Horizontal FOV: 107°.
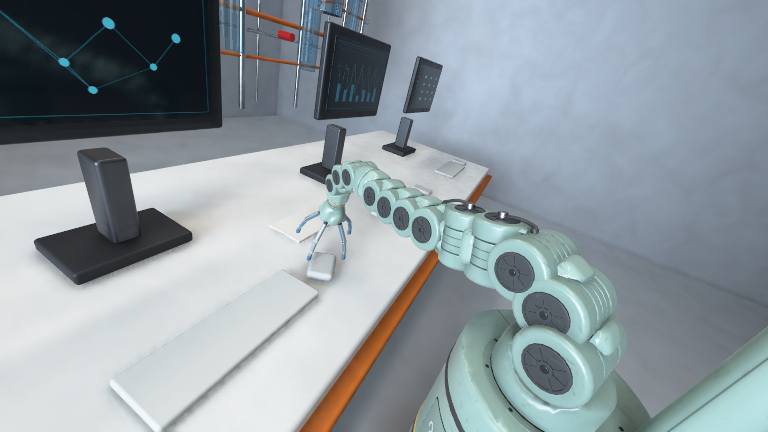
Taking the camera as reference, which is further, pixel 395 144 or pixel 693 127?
pixel 693 127

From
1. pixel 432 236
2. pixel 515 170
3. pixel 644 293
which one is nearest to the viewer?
pixel 432 236

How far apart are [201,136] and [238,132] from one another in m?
0.59

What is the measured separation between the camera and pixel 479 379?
40.8 centimetres

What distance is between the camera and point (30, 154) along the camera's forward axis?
2582 mm

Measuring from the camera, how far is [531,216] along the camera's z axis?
167.10 inches

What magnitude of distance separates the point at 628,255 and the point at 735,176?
1.33 meters

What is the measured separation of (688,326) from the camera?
2.68 m

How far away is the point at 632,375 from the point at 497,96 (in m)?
3.40

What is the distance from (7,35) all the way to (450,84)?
4341mm

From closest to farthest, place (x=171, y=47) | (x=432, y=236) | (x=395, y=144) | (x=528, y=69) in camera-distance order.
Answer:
(x=432, y=236) → (x=171, y=47) → (x=395, y=144) → (x=528, y=69)

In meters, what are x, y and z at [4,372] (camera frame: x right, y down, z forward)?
(-0.729, 0.301, 0.550)

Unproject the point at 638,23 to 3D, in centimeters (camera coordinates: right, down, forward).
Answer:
(278.5, -210.7, 313.6)

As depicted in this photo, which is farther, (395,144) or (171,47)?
(395,144)

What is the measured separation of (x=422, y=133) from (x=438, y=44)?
1246 millimetres

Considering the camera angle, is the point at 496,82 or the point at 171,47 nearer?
the point at 171,47

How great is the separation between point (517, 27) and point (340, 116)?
3.43 metres

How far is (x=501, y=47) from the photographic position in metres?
3.77

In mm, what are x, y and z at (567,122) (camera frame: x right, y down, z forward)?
(2376, -1210, 3710)

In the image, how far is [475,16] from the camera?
378.2 cm

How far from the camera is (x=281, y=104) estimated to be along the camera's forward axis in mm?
5700

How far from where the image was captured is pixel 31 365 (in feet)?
1.87

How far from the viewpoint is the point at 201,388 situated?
0.59 meters
